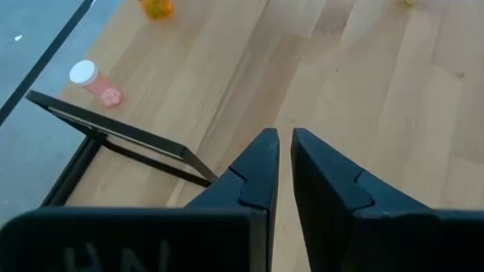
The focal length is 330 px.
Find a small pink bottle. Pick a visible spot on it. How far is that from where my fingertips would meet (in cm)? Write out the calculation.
Where the fingertips would meet: pixel (282, 148), depth ≈ 11.0 cm
Small pink bottle: pixel (87, 77), depth ≈ 32.4 cm
Forward = object depth - fingertip depth = 32.4 - 11.0 = 21.4 cm
Right of the fingertips ≈ -17.2 cm
Down from the fingertips ≈ -3.3 cm
Straight-line distance = √(forward² + right² + down²) = √(21.4² + (-17.2)² + (-3.3)²) = 27.7 cm
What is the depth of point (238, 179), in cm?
7.0
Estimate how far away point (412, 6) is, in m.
0.551
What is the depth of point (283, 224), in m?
0.423
